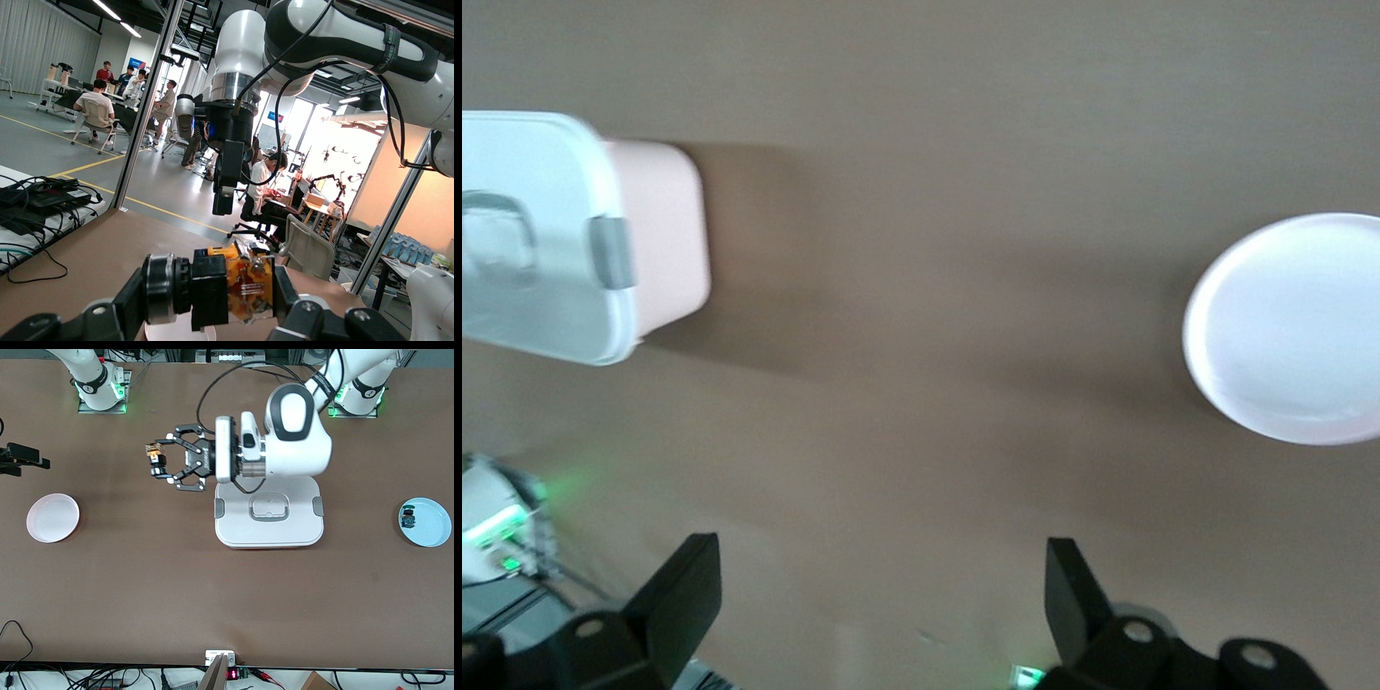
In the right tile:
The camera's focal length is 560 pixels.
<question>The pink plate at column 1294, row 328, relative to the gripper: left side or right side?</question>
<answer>right</answer>
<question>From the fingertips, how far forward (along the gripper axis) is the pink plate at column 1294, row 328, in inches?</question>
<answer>roughly 11.2 inches</answer>
